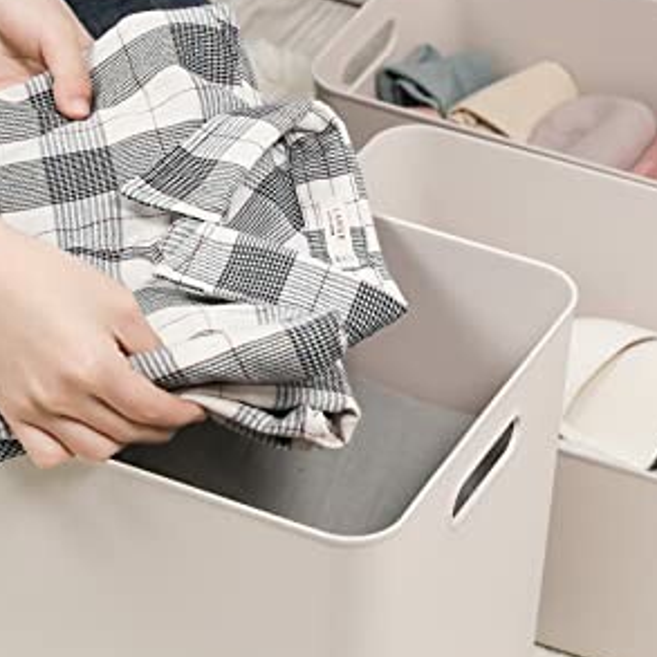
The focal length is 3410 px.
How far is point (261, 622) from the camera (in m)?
1.80
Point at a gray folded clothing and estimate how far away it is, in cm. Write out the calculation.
Pixel: (312, 472)
Edge pixels: (119, 458), (451, 449)
Size in pixels = sqrt((451 - 119)^2 + (458 - 449)^2) = 332 px
Actual size ≈ 18.9 cm
Distance from the camera = focal length * actual size / size in pixels = 3410 * 18.9 / 332 = 194.1 cm
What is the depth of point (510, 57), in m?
2.58
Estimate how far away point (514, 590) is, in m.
1.98
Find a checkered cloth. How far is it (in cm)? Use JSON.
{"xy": [178, 227], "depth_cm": 184.0}
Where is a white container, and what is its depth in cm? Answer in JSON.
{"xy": [187, 626], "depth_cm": 182.8}
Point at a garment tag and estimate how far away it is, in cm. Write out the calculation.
Pixel: (339, 236)
Edge pixels: (330, 205), (348, 267)
Size in pixels = sqrt((348 - 330)^2 + (267 - 205)^2) = 65 px
Actual size ≈ 3.6 cm
Distance from the camera = focal length * actual size / size in pixels = 3410 * 3.6 / 65 = 188.9 cm
